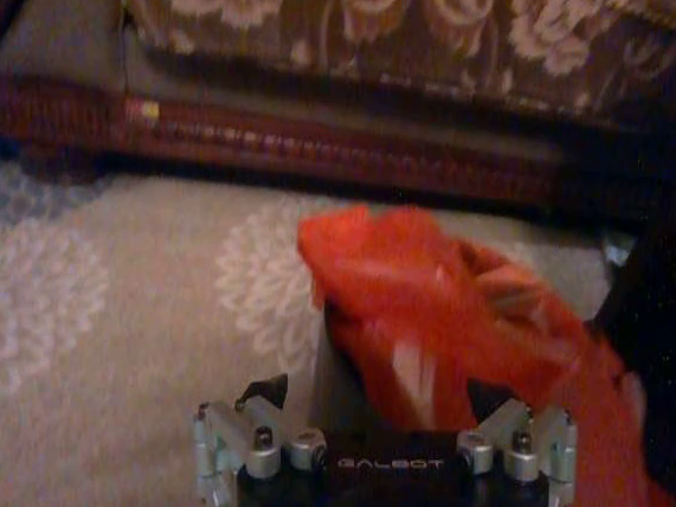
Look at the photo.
direct distance the spot at pixel (313, 77)–the spot at pixel (193, 265) (cm) = 35
closer to viewer the spot at pixel (491, 148) vs the spot at pixel (313, 77) = spot at pixel (313, 77)
deeper object, the spot at pixel (250, 38) vs the spot at pixel (464, 224) = spot at pixel (464, 224)
more remote of the spot at pixel (422, 89) and the spot at pixel (626, 246) = spot at pixel (626, 246)
lens-to-spot at pixel (193, 265) distance (cm) = 72
direct distance the spot at pixel (491, 148)–the spot at pixel (464, 224) (cm) = 17
Euclidean distance the spot at pixel (250, 38) to the spot at pixel (422, 89) (cm) = 31
